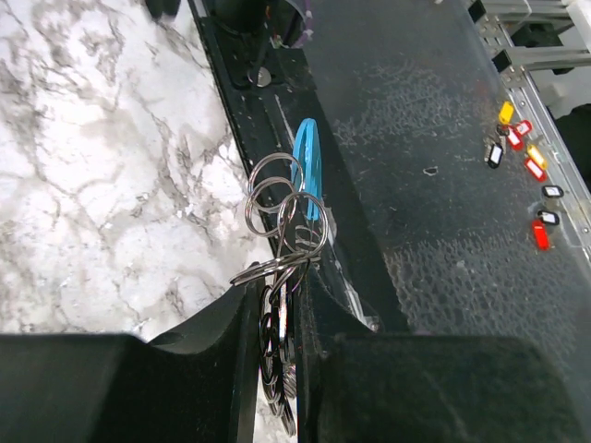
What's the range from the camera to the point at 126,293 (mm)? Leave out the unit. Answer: 338
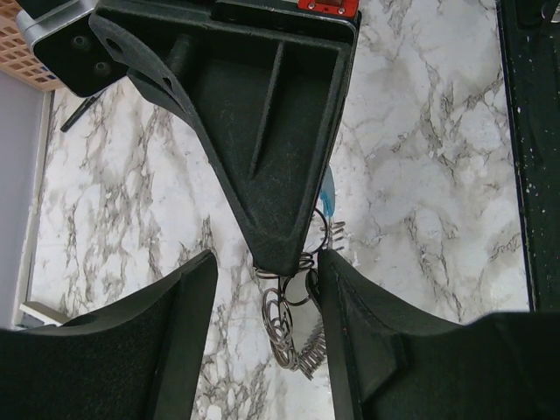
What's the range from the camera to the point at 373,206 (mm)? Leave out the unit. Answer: 413
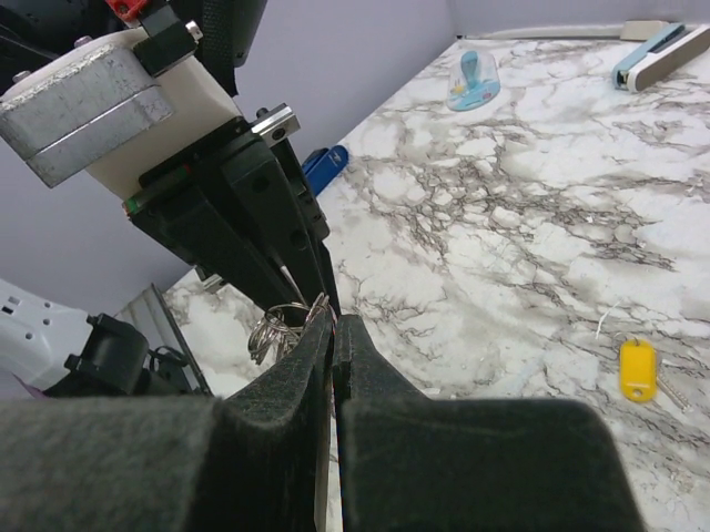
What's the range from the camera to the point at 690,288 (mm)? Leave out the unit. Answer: 339
